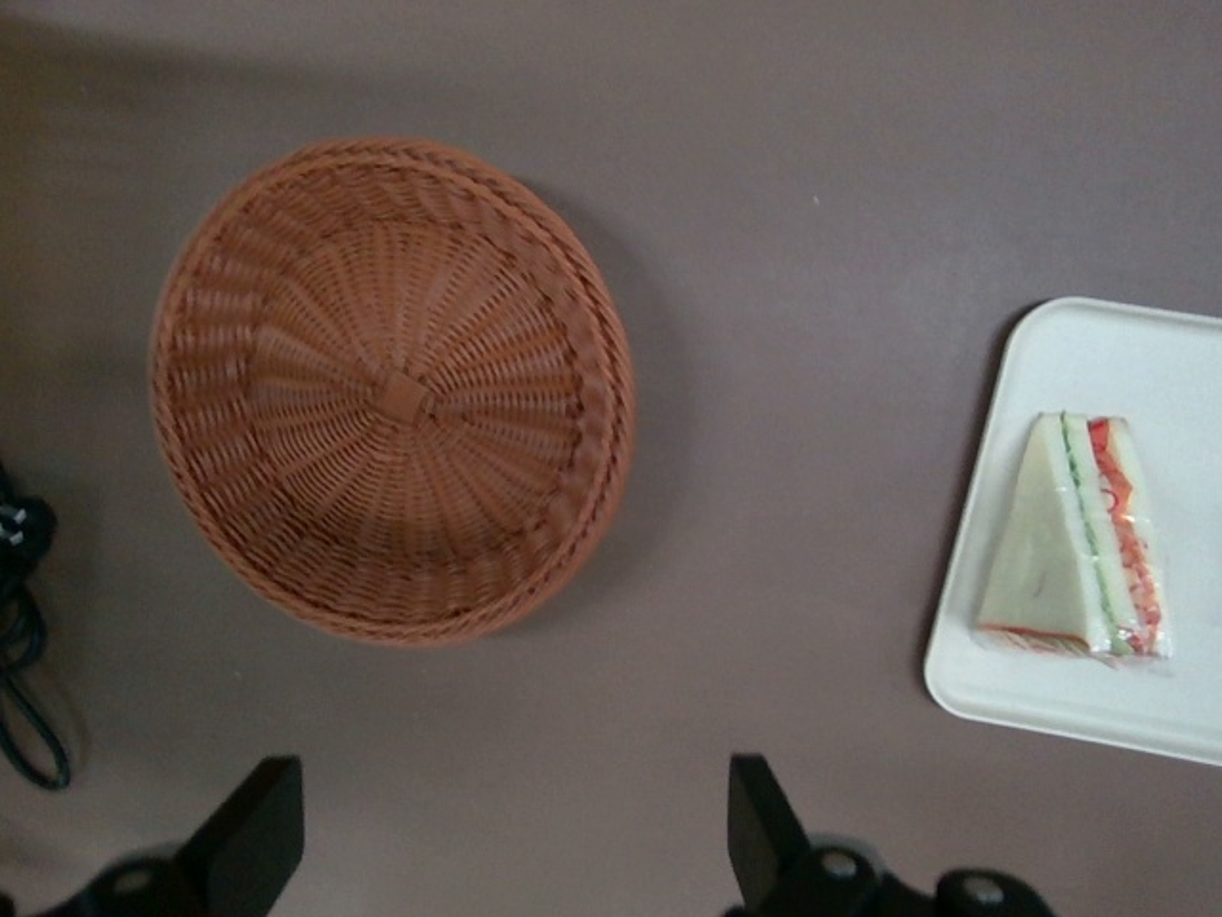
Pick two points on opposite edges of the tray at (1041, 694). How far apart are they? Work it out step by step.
Physical size ≈ 26.9 cm
Opposite edges: (1069, 735), (1134, 306)
Size in the image = sqrt((1134 - 1069)^2 + (735 - 306)^2) = 434 px
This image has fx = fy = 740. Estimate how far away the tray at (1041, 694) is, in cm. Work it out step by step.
Distance from the camera = focal length * physical size / size in the image = 740 * 26.9 / 434 = 45.9 cm
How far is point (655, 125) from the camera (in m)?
0.440
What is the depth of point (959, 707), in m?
0.473
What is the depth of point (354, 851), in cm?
54.3
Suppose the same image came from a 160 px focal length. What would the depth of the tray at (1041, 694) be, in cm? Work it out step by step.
Distance from the camera = focal length * physical size / size in the image = 160 * 26.9 / 434 = 9.9 cm
